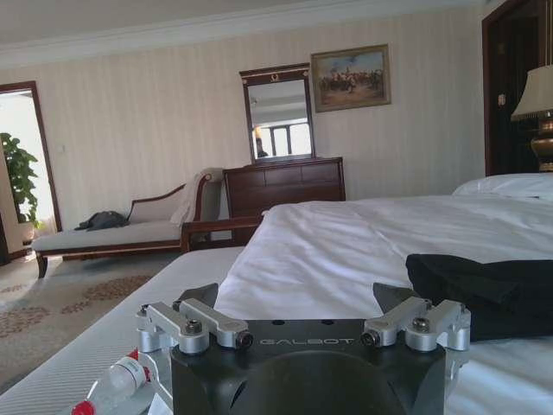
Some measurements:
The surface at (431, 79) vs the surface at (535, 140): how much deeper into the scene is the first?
The extra depth of the surface at (431, 79) over the surface at (535, 140) is 3.8 feet.
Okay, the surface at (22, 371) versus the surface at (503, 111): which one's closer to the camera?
Between the surface at (503, 111) and the surface at (22, 371), the nearer to the camera turns out to be the surface at (22, 371).
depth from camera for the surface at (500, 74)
The distance from the camera to the surface at (500, 74) is 11.1 feet.
